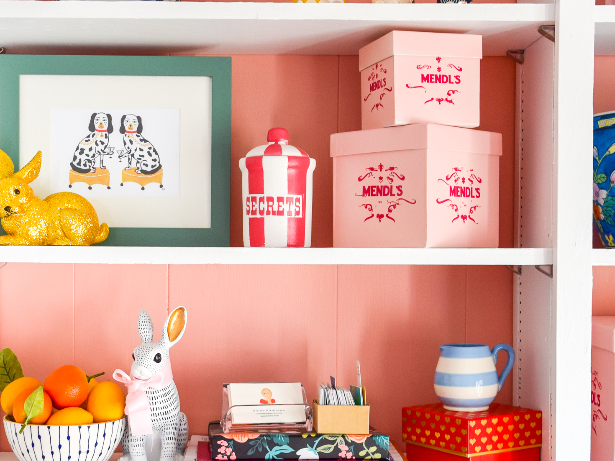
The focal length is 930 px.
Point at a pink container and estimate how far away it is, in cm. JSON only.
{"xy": [416, 186], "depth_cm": 119.7}
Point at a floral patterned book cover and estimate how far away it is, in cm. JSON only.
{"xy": [299, 448], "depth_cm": 122.5}
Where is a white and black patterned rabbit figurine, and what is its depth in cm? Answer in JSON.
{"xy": [154, 397], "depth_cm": 127.2}
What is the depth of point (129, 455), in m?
1.28
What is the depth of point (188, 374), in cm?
140.9
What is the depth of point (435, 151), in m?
1.19
